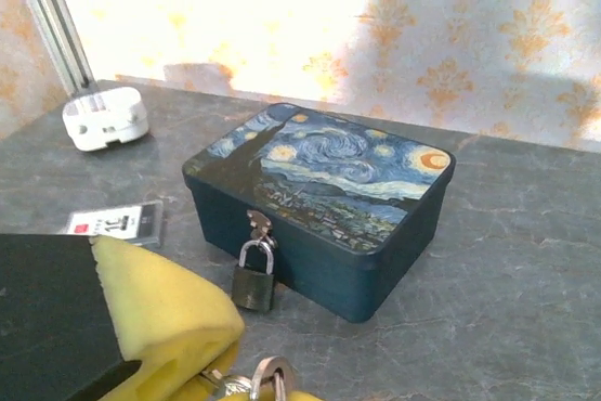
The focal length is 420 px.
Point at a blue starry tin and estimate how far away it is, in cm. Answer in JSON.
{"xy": [325, 206], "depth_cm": 28.0}
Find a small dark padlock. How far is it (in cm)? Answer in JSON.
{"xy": [255, 284], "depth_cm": 30.6}
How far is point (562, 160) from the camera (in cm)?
41.7
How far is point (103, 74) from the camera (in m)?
0.694
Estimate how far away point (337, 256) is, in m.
0.261
